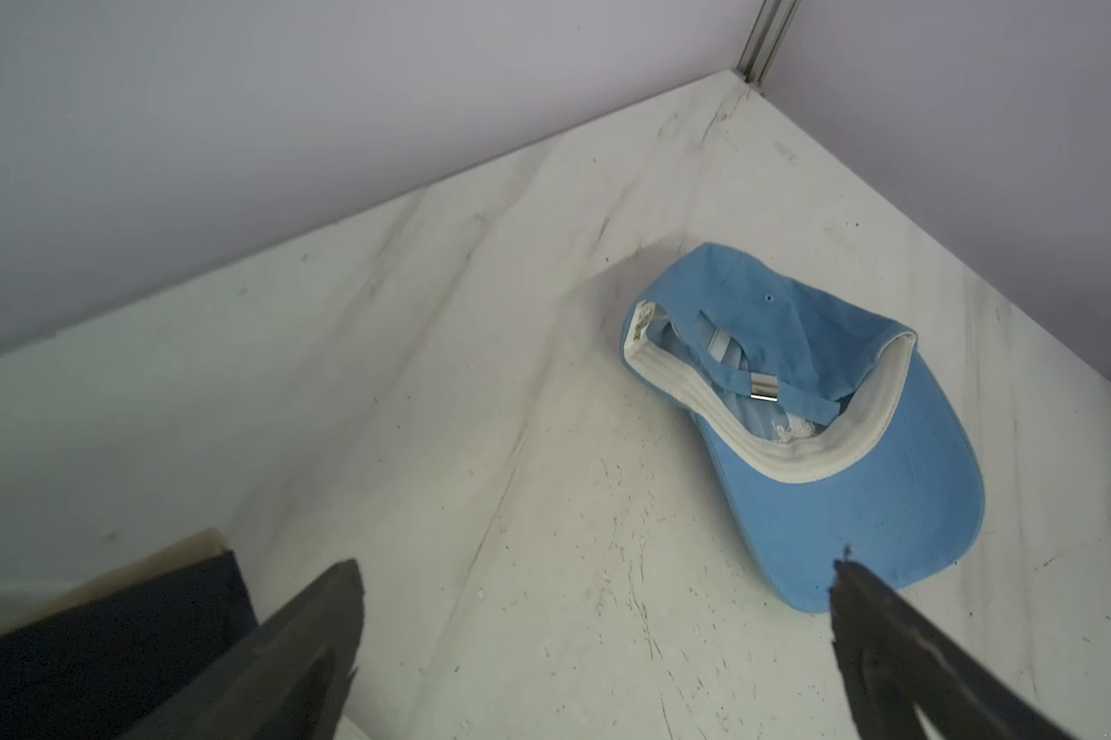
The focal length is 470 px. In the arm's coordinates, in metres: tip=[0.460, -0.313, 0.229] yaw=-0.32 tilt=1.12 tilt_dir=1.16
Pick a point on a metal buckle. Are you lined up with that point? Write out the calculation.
Metal buckle: at (764, 388)
Going straight down, the gripper lands at: (538, 658)
Offset right in the image ≈ 0.157 m
Offset up in the image ≈ 0.159 m
Image right, in the arm's axes = (cos(yaw), sin(yaw)) = (cos(-0.32), sin(-0.32)) = (0.949, -0.315)
Image up, in the arm's axes = (-sin(yaw), cos(yaw)) = (0.315, 0.949)
Move = offset right × image right + offset up × image up = 0.157 × (0.949, -0.315) + 0.159 × (0.315, 0.949) = (0.199, 0.101) m
Target = tip + move = (0.460, -0.313) + (0.199, 0.101) = (0.659, -0.212) m
Distance to move = √(0.199² + 0.101²) = 0.223 m
Lined up (within 0.02 m)? 0.223 ≥ 0.02, so no
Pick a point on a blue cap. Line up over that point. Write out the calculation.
Blue cap: at (848, 512)
Going straight down, the gripper lands at: (538, 658)
Offset right in the image ≈ 0.200 m
Offset up in the image ≈ 0.077 m
Image right, in the arm's axes = (cos(yaw), sin(yaw)) = (cos(-0.32), sin(-0.32)) = (0.949, -0.315)
Image up, in the arm's axes = (-sin(yaw), cos(yaw)) = (0.315, 0.949)
Move = offset right × image right + offset up × image up = 0.200 × (0.949, -0.315) + 0.077 × (0.315, 0.949) = (0.214, 0.010) m
Target = tip + move = (0.460, -0.313) + (0.214, 0.010) = (0.674, -0.303) m
Distance to move = √(0.214² + 0.010²) = 0.214 m
Lined up already (within 0.02 m)? 0.214 ≥ 0.02, so no
